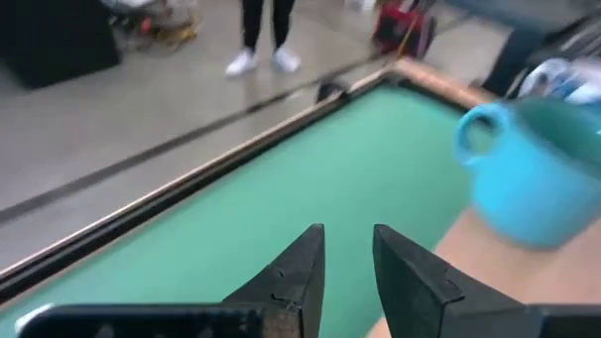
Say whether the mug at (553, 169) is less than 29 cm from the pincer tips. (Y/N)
Y

